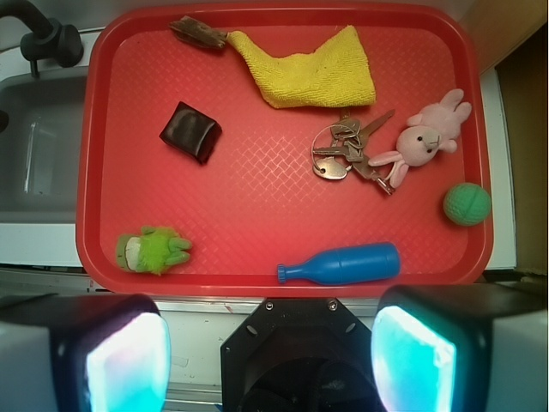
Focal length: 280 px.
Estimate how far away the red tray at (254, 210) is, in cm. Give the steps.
True size ≈ 41.1 cm
Edge pixels: (81, 149), (486, 149)
Apparent size = 486 - 81 = 405 px
Distance = focal length · true size / apparent size = 280 · 41.1 / 405 = 28.4 cm
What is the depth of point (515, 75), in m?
0.267
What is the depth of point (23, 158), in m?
0.308
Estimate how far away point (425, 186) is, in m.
0.278
